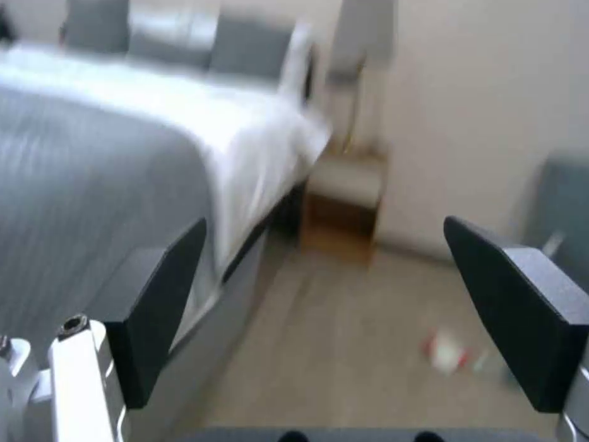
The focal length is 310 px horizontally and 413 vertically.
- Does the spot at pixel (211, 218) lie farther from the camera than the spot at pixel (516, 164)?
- nope
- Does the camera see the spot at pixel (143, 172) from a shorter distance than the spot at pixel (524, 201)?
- yep
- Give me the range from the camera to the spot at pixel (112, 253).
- Around 13.9 inches.
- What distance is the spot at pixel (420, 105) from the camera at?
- 68.7 inches from the camera.
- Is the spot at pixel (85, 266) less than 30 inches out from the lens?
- yep
